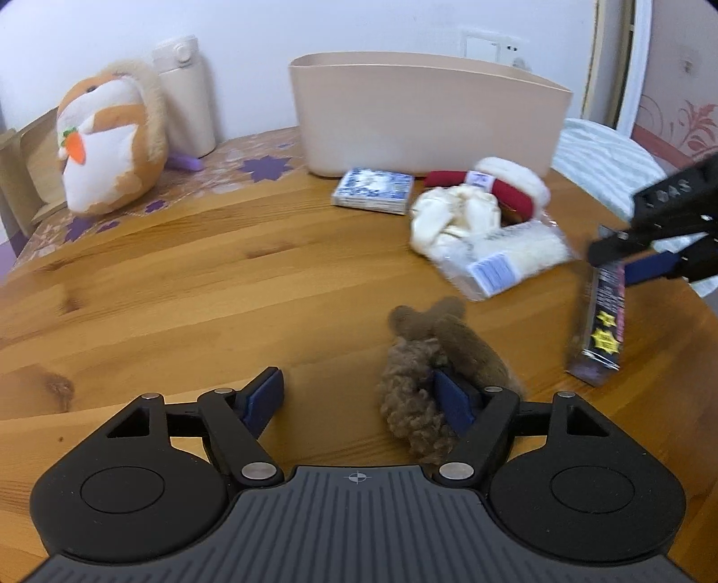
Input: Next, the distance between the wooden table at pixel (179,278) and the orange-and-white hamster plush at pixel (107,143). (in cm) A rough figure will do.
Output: Around 18 centimeters, point to point.
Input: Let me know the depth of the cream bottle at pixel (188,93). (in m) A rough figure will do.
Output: Around 0.33 meters.
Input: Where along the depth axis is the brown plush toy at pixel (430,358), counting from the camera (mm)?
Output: Estimated at 137 millimeters.
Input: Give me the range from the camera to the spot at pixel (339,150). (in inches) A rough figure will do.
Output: Estimated at 11 inches.
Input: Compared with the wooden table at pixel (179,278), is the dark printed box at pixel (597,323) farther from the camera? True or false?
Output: false
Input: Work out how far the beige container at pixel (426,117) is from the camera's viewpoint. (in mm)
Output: Approximately 261 millimeters.
